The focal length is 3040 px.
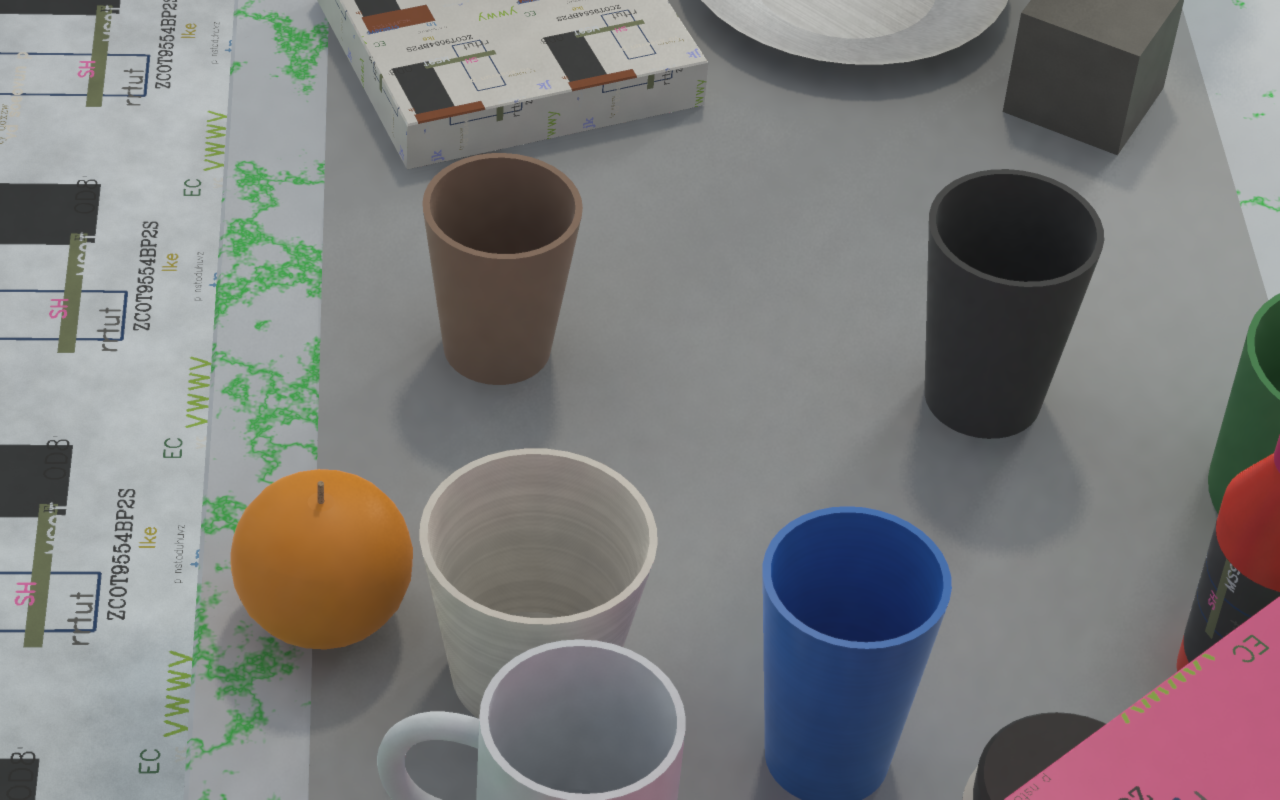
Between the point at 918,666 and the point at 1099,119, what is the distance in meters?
0.414

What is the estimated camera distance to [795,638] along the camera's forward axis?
107.8cm

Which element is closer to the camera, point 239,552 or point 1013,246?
point 239,552

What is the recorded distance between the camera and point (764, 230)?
54.21 inches

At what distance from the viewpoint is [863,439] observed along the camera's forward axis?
1287 mm

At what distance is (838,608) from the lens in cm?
114.4

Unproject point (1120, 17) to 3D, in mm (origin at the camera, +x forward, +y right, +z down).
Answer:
(1408, 223, -177)

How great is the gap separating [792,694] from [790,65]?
44.8cm

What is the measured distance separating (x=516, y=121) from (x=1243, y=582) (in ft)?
1.413

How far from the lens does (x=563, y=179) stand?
1.269 meters

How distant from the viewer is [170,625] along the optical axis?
2.041m

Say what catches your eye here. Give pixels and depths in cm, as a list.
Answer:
- block (1091, 66): 140.5 cm

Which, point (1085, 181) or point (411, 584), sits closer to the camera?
point (411, 584)

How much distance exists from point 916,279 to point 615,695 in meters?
0.335

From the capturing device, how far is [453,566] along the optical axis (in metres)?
1.163

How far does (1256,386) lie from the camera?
3.981 ft

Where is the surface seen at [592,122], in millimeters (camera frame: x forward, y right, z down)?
(1415, -22, -129)

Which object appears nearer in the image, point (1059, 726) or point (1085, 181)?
point (1059, 726)
